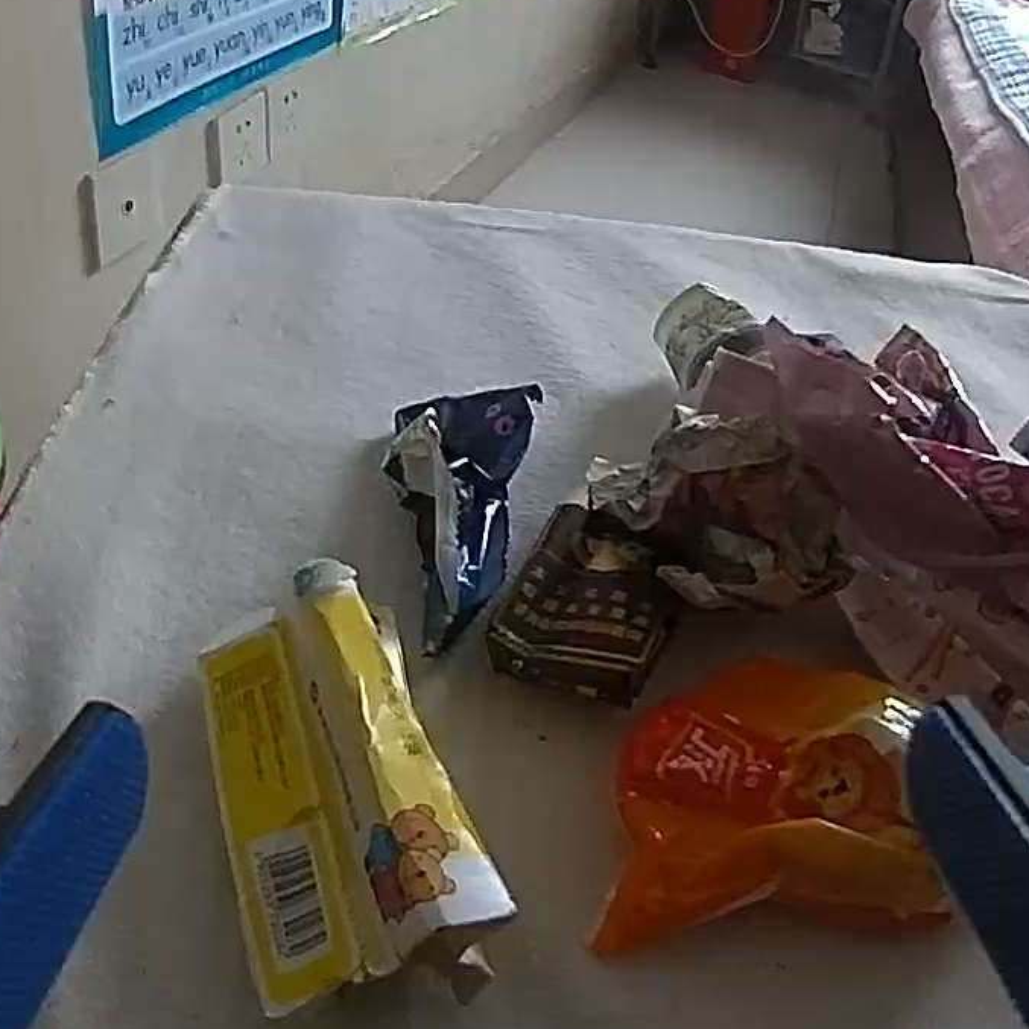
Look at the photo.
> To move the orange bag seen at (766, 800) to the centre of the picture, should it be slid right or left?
Left.
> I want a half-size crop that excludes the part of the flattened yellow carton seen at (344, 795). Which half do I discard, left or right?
Left.
